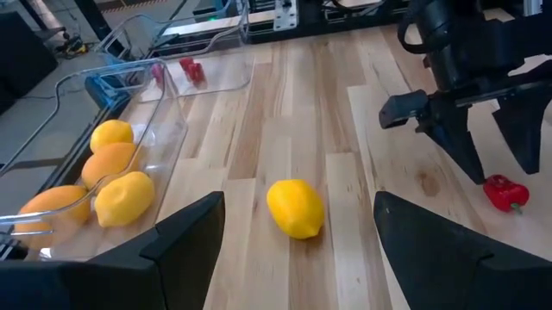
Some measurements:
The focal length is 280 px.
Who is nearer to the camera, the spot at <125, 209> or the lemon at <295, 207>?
The lemon at <295, 207>
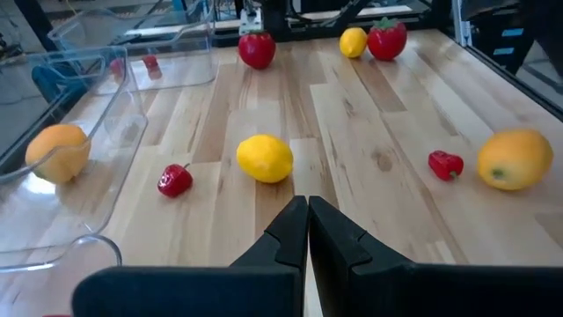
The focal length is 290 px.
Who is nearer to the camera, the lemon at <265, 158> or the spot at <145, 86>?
The lemon at <265, 158>
